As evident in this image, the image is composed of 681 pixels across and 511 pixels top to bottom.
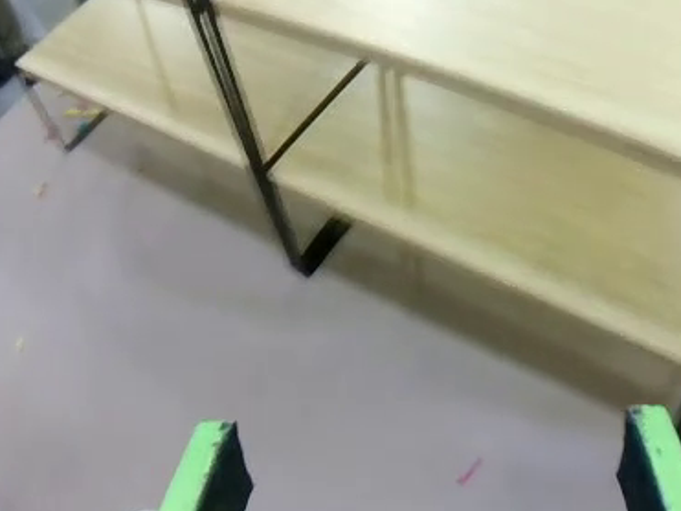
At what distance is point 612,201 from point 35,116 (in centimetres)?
81.1

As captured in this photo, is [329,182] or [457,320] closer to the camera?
[329,182]

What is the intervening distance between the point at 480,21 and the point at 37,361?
583 mm

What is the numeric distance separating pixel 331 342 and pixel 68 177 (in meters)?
0.437

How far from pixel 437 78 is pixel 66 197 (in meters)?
0.614

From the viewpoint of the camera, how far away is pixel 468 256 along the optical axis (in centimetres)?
47.7

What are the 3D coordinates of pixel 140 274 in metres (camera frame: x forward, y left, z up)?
(0.718, 0.224, -0.022)

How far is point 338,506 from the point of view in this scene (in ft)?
1.799

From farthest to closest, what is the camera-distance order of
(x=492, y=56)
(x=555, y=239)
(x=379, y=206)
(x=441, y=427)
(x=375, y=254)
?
1. (x=375, y=254)
2. (x=441, y=427)
3. (x=379, y=206)
4. (x=555, y=239)
5. (x=492, y=56)

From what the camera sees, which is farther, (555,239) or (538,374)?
(538,374)

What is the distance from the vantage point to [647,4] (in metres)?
0.344

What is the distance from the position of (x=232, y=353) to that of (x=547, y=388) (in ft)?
0.998

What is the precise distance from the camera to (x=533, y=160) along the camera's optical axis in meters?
0.517

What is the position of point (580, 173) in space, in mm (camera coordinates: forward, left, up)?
(503, -191, 65)

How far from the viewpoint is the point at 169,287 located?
2.302 feet

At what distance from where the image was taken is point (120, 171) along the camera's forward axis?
812 millimetres

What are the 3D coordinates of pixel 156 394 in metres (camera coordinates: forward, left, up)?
(0.635, 0.184, -0.137)

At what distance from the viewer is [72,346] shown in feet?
2.234

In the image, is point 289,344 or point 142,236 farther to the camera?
point 142,236

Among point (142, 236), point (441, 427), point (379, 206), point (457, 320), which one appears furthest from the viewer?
point (142, 236)

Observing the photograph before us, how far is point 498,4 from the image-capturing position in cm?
35.7

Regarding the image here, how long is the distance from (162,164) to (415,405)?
439 mm

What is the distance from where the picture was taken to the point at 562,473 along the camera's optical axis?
1.730ft
